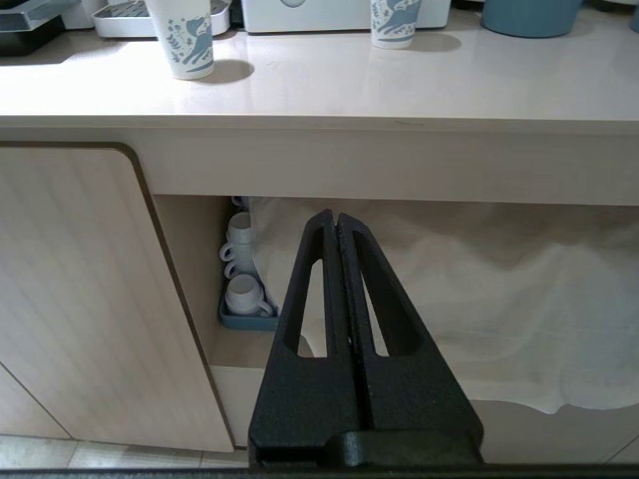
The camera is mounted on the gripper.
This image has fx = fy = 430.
- Camera distance of pixel [451, 42]?
- Pixel [451, 42] sits about 578 mm away.
- Could you tell me how far apart pixel [49, 22] and pixel [589, 166] really are?
- Roughly 711 mm in a straight line.
- Estimate the distance from the camera to pixel [49, 22].
- 593 mm or so.
- In this photo, does pixel [478, 20] lie less than 1200 mm from the point the shot was taken from?
- yes
- Estimate how far from the lens pixel [589, 166] is.
- Depth: 457 mm.
- Pixel [502, 282]: less than 970 mm from camera?
- yes
- More than 420 mm between the camera and pixel [103, 442]?
- yes
- How far does pixel [14, 422] lie from the point of view of this shot?
- That's 1001 mm.
